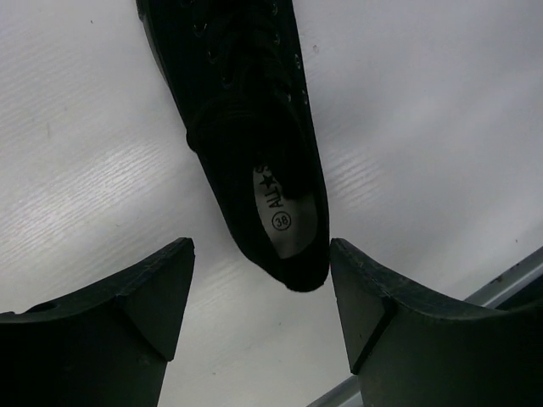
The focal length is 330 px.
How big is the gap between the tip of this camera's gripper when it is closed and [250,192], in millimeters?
43

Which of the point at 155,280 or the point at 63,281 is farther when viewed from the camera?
the point at 63,281

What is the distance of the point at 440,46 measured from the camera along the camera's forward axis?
0.238m

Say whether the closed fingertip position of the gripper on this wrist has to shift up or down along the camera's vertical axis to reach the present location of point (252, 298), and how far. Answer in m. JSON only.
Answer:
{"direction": "down", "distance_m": 0.051}

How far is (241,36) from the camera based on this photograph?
0.159 metres

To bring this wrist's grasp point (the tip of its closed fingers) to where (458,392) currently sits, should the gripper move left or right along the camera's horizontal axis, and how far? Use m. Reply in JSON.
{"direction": "right", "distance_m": 0.036}

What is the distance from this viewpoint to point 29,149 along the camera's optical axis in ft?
0.673

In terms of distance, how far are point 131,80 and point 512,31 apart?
27.5cm

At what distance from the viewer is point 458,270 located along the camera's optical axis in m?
0.273

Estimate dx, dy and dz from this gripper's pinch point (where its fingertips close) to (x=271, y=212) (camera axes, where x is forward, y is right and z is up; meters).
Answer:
(0.056, 0.004, 0.014)

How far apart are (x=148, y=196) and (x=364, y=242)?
160 mm

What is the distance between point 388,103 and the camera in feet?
0.784

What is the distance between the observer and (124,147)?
0.214m

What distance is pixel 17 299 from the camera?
0.219 meters

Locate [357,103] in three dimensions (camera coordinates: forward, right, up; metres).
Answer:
(0.235, 0.059, 0.075)

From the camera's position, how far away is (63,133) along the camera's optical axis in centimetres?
20.7

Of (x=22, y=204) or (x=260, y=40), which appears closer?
(x=260, y=40)

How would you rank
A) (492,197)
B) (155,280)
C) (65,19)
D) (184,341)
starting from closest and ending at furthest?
(155,280)
(65,19)
(184,341)
(492,197)

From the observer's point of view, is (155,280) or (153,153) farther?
(153,153)

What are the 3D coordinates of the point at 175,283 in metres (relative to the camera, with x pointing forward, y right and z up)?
(0.123, -0.037, -0.028)

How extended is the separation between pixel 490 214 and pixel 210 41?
24.9 centimetres

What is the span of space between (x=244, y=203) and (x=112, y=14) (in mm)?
143

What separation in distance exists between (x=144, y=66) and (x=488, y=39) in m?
0.246

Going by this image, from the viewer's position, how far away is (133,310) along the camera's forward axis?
0.088 m

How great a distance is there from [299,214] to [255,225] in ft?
0.102

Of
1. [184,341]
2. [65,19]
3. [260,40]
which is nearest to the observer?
[260,40]

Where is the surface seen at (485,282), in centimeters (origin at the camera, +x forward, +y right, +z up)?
(28.0, 18.0, -6.3)
